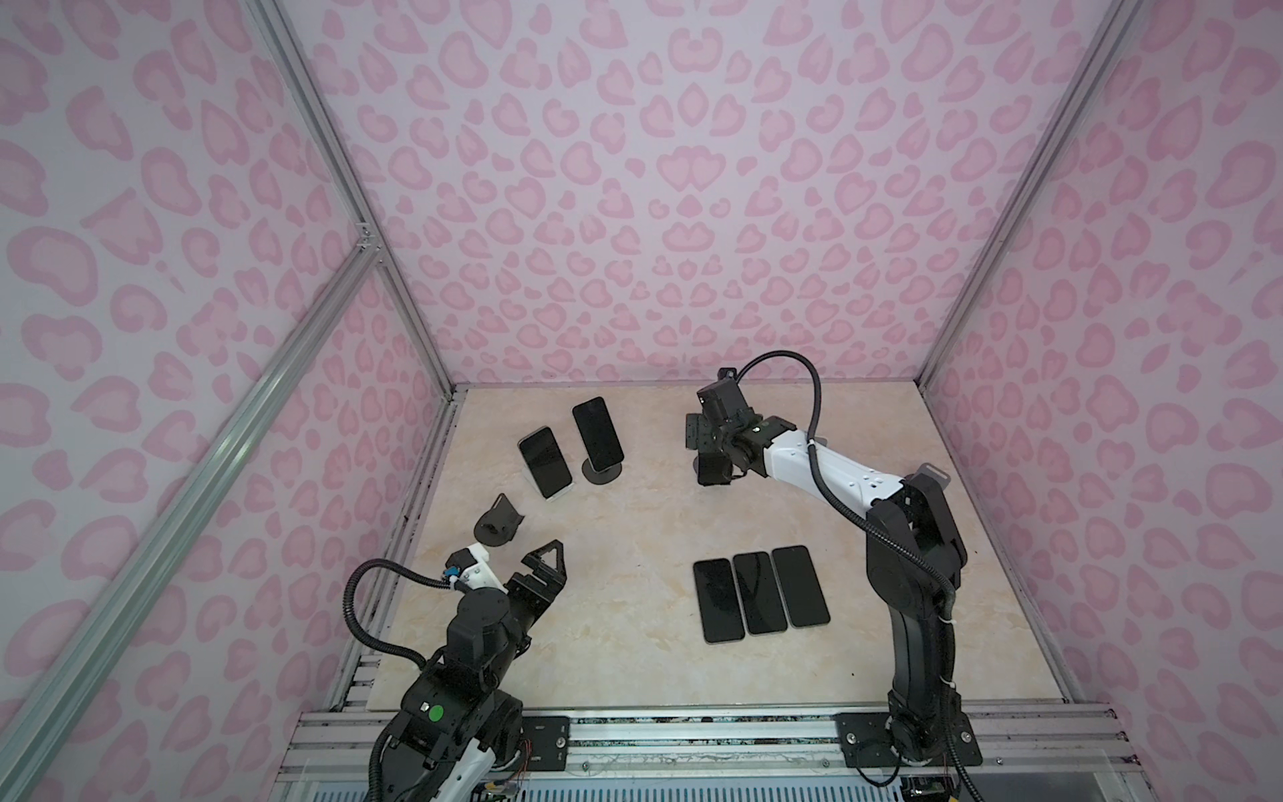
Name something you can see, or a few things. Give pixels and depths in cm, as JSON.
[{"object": "silver smartphone on round stand", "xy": [599, 436], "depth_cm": 98.7}, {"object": "dark round front phone stand", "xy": [498, 526], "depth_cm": 92.2}, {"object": "dark round stand", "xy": [599, 476], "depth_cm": 105.0}]
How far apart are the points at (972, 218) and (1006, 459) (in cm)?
47.9
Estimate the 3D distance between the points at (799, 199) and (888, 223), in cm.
18.6
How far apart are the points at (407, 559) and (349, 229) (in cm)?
61.4
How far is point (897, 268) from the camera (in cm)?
103.5
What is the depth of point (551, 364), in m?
1.215
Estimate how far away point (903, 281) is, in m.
1.056
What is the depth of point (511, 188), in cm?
90.4
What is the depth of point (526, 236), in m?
0.970
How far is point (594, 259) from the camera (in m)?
1.014
